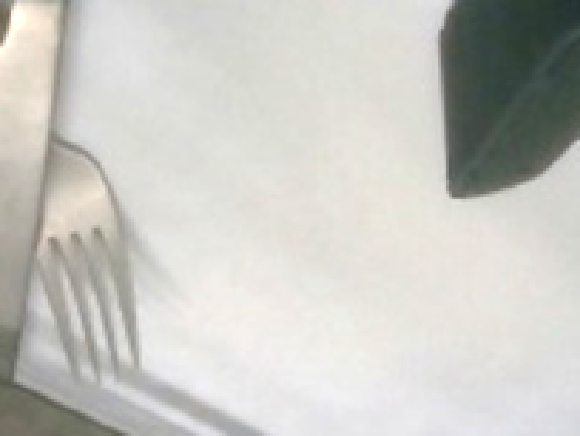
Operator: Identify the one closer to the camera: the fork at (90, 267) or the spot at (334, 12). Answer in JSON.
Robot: {"answer": "spot at (334, 12)"}
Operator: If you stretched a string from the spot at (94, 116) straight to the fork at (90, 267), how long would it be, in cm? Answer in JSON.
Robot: {"answer_cm": 4.7}
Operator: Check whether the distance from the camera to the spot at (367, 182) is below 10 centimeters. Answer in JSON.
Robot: {"answer": false}
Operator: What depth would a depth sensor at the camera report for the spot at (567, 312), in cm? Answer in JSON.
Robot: {"answer_cm": 25.1}
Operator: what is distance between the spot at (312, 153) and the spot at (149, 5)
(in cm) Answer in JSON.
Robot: {"answer_cm": 5.6}
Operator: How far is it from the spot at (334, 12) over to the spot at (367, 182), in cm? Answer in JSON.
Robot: {"answer_cm": 4.9}
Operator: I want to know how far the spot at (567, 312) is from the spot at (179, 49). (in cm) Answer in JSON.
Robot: {"answer_cm": 14.7}
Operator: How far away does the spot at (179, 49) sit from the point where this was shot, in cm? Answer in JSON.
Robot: {"answer_cm": 18.2}
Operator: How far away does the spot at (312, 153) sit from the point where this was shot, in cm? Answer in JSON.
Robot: {"answer_cm": 20.4}
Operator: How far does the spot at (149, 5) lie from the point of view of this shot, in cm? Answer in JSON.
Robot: {"answer_cm": 17.5}
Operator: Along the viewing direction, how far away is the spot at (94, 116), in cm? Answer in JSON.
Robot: {"answer_cm": 19.0}
